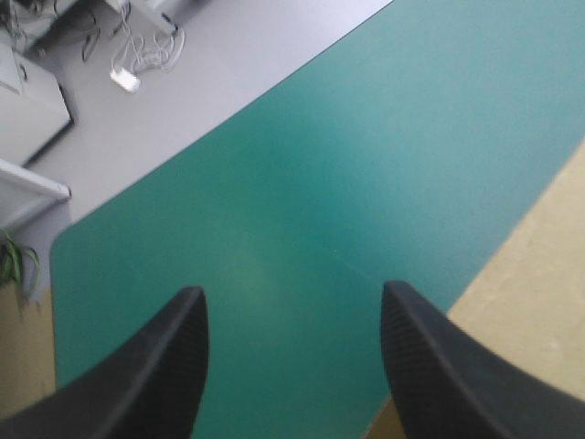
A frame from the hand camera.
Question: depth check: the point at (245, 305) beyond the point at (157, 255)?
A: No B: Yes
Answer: A

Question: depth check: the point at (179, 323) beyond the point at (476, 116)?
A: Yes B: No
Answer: B

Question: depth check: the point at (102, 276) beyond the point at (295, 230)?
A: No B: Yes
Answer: B

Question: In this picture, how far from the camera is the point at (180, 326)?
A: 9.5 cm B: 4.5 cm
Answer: A

